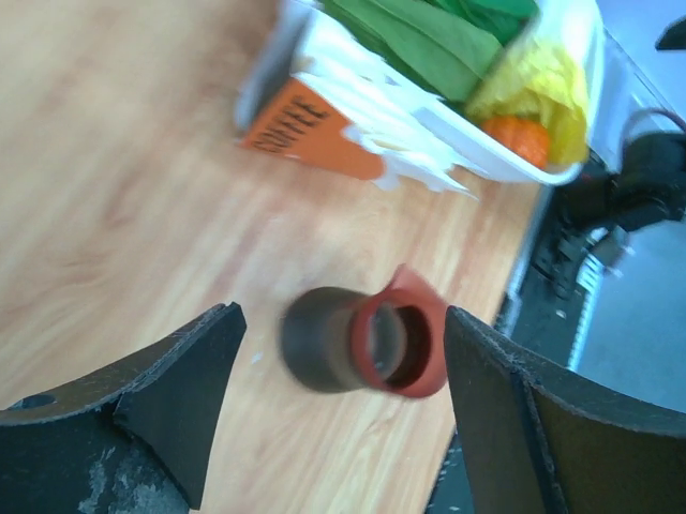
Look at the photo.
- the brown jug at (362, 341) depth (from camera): 28.0cm.
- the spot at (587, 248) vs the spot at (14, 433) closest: The spot at (14, 433).
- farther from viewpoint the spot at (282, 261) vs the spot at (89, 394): The spot at (282, 261).
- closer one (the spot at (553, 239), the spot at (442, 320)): The spot at (442, 320).
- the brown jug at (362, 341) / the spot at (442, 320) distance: 6.5cm.
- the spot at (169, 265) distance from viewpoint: 35.4cm.
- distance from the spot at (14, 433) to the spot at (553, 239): 57.9cm.
